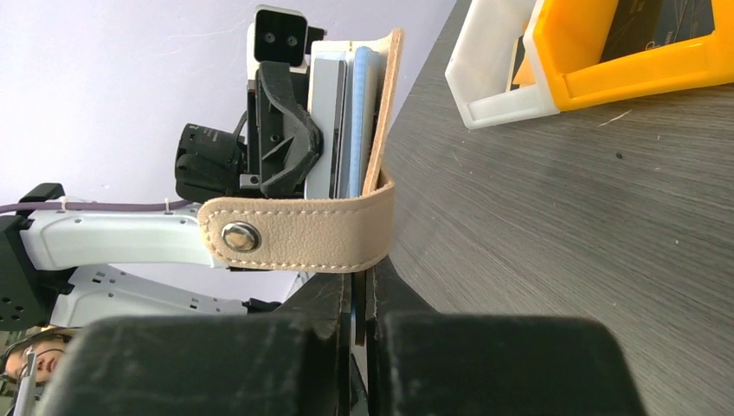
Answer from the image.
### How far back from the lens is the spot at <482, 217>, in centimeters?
38.6 centimeters.

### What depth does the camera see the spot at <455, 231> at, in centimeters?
41.5 centimeters.

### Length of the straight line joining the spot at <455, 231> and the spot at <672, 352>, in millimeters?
227 millimeters.

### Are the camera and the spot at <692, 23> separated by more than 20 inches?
No.

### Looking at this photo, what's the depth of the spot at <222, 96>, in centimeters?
66.0 centimeters.

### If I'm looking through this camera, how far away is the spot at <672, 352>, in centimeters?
20.8 centimeters.

